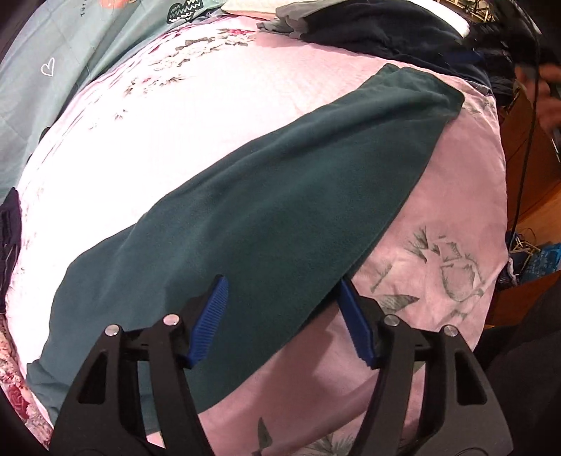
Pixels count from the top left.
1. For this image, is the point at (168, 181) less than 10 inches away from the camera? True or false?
true
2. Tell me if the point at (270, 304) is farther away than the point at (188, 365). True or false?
true
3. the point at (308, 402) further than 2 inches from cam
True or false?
true
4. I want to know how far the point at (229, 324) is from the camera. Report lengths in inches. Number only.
4.5
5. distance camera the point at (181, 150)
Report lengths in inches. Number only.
7.8
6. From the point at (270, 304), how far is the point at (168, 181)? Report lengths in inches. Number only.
5.8
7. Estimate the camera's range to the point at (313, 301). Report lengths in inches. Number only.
4.6
